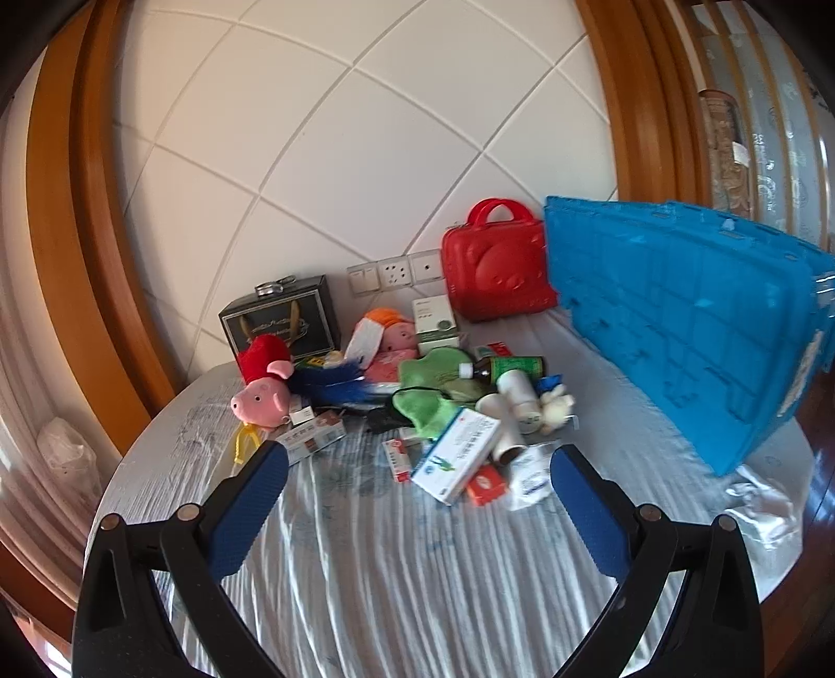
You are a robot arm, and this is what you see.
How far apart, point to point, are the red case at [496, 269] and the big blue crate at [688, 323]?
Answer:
about 0.462 m
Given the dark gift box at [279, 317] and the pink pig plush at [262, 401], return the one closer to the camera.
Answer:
the pink pig plush
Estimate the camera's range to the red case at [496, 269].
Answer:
about 0.677 m
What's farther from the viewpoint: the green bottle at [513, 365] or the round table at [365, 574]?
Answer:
the green bottle
